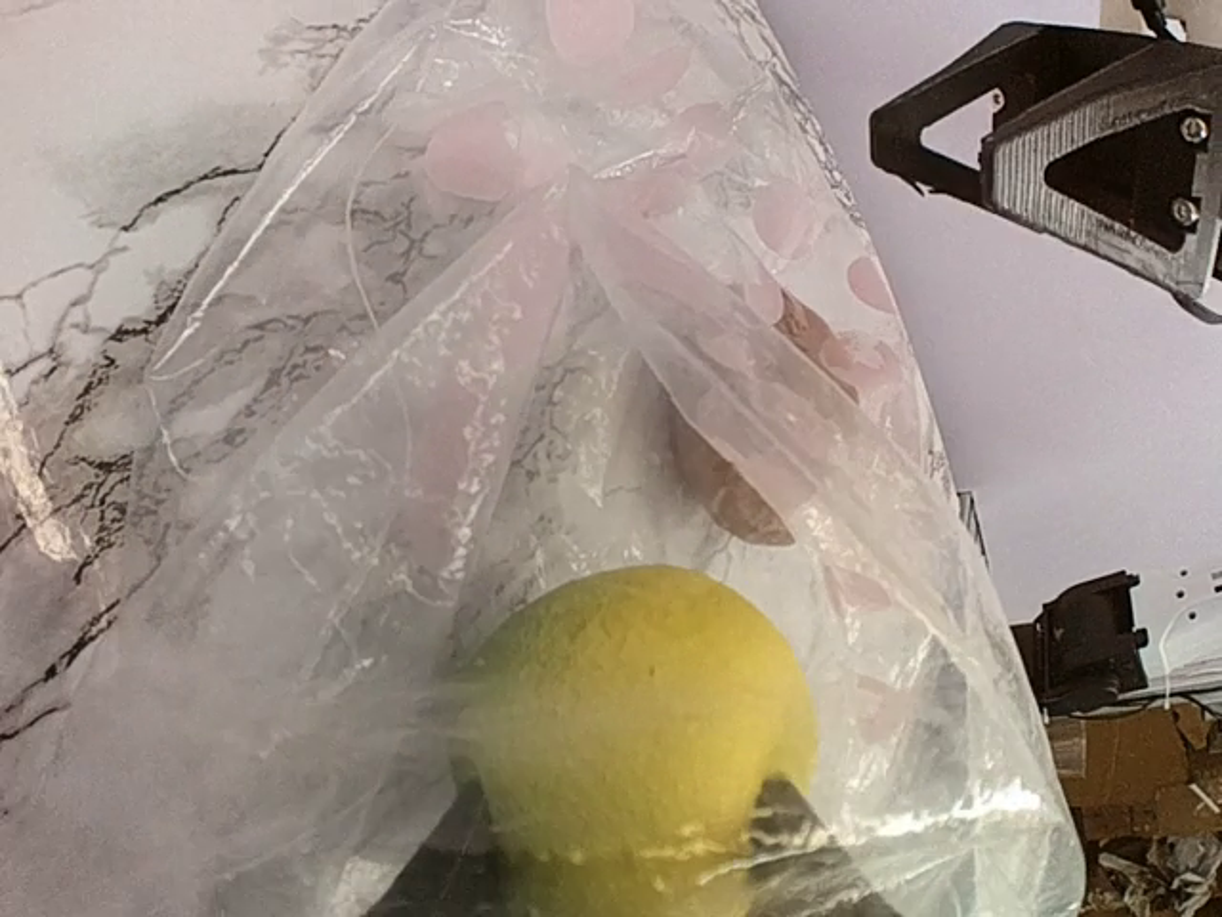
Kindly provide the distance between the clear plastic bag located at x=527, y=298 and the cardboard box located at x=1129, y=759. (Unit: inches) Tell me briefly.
Looks like 110.2 in.
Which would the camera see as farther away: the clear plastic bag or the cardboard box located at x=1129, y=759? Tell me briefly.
The cardboard box is more distant.
